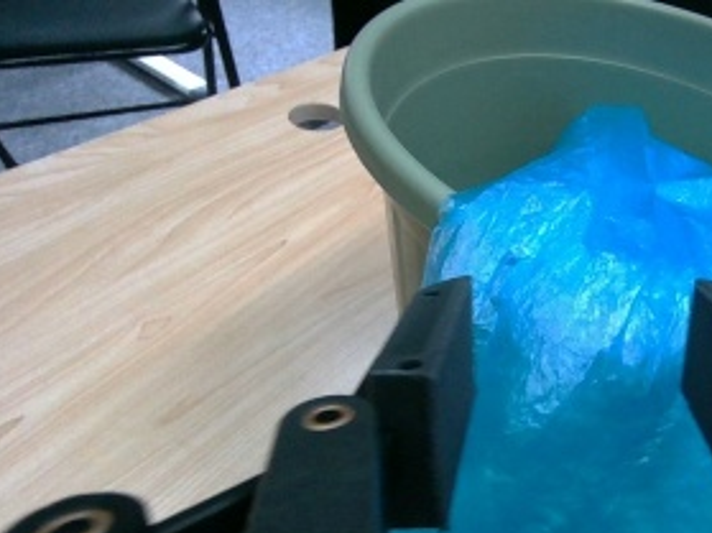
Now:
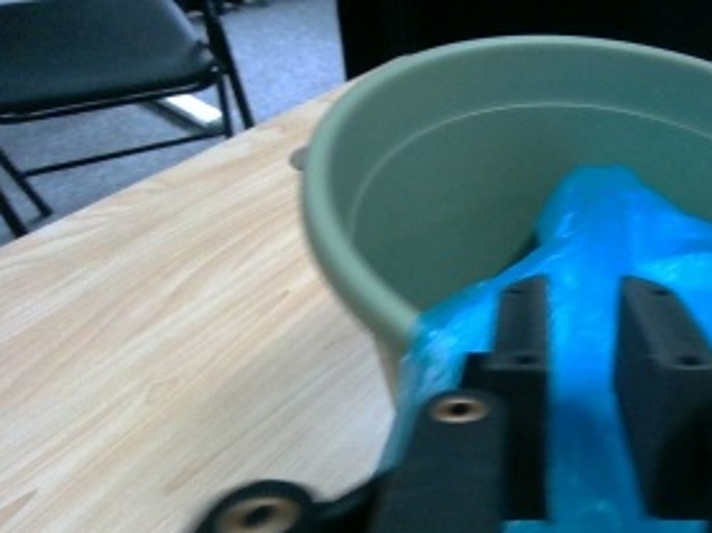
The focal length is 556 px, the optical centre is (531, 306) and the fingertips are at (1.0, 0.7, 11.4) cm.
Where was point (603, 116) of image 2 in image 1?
[615, 72]
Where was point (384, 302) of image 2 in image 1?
[422, 178]
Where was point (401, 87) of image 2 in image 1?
[424, 23]
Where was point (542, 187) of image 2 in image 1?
[548, 133]
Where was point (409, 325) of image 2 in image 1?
[441, 198]
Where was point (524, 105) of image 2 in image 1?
[538, 56]
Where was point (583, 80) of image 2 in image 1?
[598, 35]
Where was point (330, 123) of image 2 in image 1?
[365, 45]
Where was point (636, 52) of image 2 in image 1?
[655, 9]
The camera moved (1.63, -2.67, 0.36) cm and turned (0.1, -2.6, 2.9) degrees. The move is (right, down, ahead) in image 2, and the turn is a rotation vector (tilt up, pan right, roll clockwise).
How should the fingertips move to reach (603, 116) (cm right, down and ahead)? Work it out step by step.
Match in image 1: (615, 72)
Lens distortion: small
With the camera's turn undone = (615, 72) rotated by (-0.1, 2.6, -2.9) degrees = (629, 67)
Shift in y = 67 - 116 = -49 px
Pixels from centre = 67 - 306 = -239 px
Depth = (focal length * move down - pixels from centre * move ahead) / shift = (556 * (-2.67) - (-239) * 0.36) / (-49) = (-1484.52 - (-86.04)) / (-49) = -1398.48 / (-49) = 28.5 cm
Right of the camera = (x - centre x) * depth / focal length = (603 - 531) * 28.5 / 556 = 3.7 cm
Down from the camera = (y - centre y) * depth / focal length = (116 - 306) * 28.5 / 556 = -9.7 cm
From the fingertips = (right, down, depth) - fingertips = (3.7, -9.7, 28.5) - (1.0, 0.7, 11.4) = (2.7, -10.4, 17.1) cm
If I closed now, would that point be between the fingertips? no
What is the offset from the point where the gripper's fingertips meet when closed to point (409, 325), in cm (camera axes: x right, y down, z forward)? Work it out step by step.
Match in image 1: (441, 198)
Lens distortion: small
With the camera's turn undone = (441, 198) rotated by (-0.1, 2.6, -2.9) degrees = (461, 204)
Shift in y = 204 - 325 = -121 px
Pixels from centre = 204 - 306 = -102 px
Depth = (focal length * move down - pixels from centre * move ahead) / shift = (556 * (-2.67) - (-102) * 0.36) / (-121) = (-1484.52 - (-36.72)) / (-121) = -1447.8 / (-121) = 12.0 cm
Right of the camera = (x - centre x) * depth / focal length = (409 - 531) * 12.0 / 556 = -2.6 cm
Down from the camera = (y - centre y) * depth / focal length = (325 - 306) * 12.0 / 556 = 0.4 cm
From the fingertips = (right, down, depth) - fingertips = (-2.6, 0.4, 12.0) - (1.0, 0.7, 11.4) = (-3.6, -0.3, 0.6) cm
If I closed now, would that point be between the fingertips? maybe
